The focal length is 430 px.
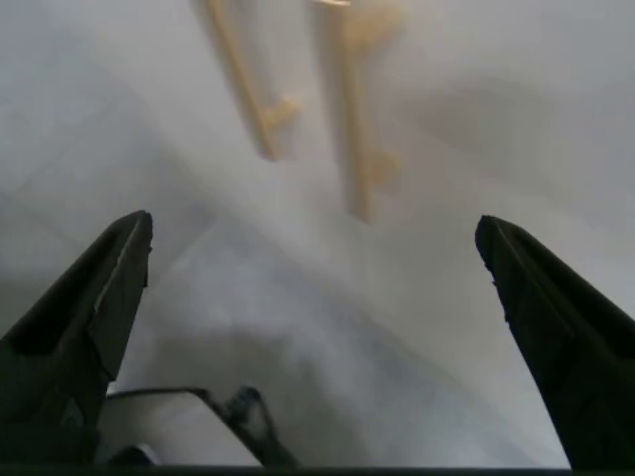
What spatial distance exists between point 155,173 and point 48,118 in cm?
19.5

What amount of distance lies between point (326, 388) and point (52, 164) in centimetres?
56.0

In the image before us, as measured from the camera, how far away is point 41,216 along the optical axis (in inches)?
23.40

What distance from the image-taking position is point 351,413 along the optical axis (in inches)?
29.15

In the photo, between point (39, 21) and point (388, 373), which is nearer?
point (39, 21)

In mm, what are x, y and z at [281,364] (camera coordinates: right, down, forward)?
(-68, 236, 806)

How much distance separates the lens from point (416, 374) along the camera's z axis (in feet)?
2.430

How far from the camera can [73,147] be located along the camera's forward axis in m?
0.568

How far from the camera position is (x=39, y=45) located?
47.3cm

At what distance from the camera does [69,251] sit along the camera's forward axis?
670mm

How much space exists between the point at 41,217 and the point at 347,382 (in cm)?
55.5

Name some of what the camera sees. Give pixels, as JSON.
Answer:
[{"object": "handles", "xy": [352, 118]}]

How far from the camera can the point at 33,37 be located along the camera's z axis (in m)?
0.465

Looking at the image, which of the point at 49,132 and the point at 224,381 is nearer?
the point at 49,132

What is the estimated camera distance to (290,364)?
0.801 meters

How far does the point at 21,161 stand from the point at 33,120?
0.057m

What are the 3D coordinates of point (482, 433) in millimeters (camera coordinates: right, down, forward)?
(252, 301, 685)
